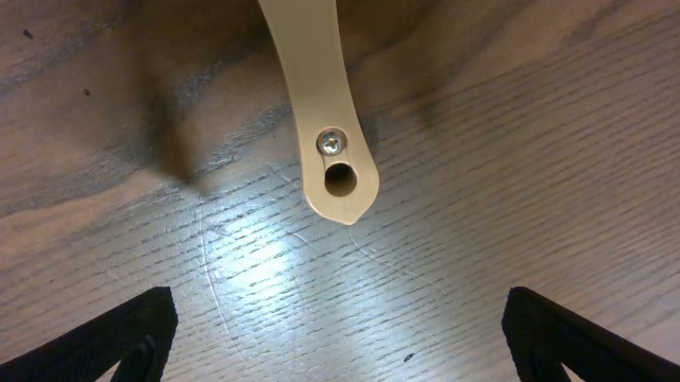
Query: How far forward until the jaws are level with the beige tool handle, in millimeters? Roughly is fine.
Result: About 33mm
